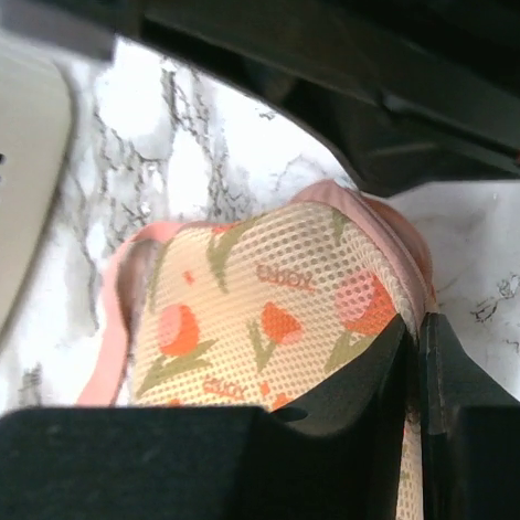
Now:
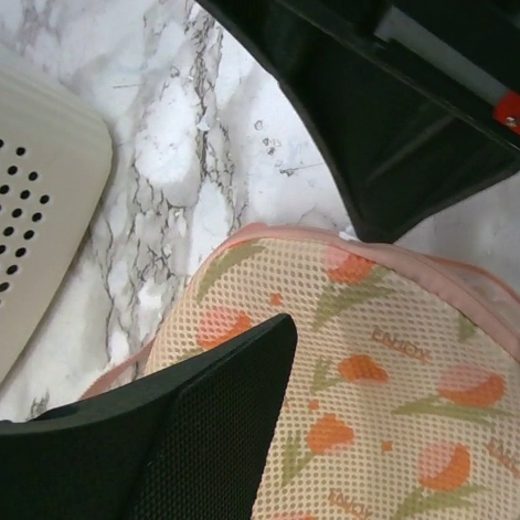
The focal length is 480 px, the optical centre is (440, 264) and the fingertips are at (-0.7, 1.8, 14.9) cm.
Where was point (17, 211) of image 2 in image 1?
out of view
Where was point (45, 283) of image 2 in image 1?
[17, 250]
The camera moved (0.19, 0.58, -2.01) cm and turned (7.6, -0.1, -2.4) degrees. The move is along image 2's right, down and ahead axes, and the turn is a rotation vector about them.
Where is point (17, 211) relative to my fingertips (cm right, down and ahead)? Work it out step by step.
Same point in image 1: out of view, so can't triangulate
Depth ~ 24.5 cm
Right of the camera ~ -21.9 cm
Down from the camera ~ -2.7 cm
From the fingertips = (right, down, depth) - fingertips = (-21.9, -2.7, 24.5) - (-0.7, 1.8, 14.9) = (-21.2, -4.5, 9.6) cm
Would the fingertips close on that exact spot? no
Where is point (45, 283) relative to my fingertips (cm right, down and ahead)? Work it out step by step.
Same point in image 1: (17, 250)
Lens distortion: small
With the camera's turn undone = (17, 250) rotated by (-7.6, 0.1, 2.4) degrees = (17, 296)
Shift in x = 17 - 45 = -28 px
Pixels from centre = 17 - 440 = -423 px
Depth = (focal length * move right - pixels from centre * move ahead) / shift = (480 * 0.19 - (-423) * (-2.01)) / (-28) = (91.2 - 850.23) / (-28) = -759.03 / (-28) = 27.1 cm
Right of the camera ~ -22.6 cm
Down from the camera ~ 1.1 cm
From the fingertips = (right, down, depth) - fingertips = (-22.6, 1.1, 27.1) - (-0.7, 1.8, 14.9) = (-21.9, -0.7, 12.2) cm
Would the fingertips close on that exact spot? no
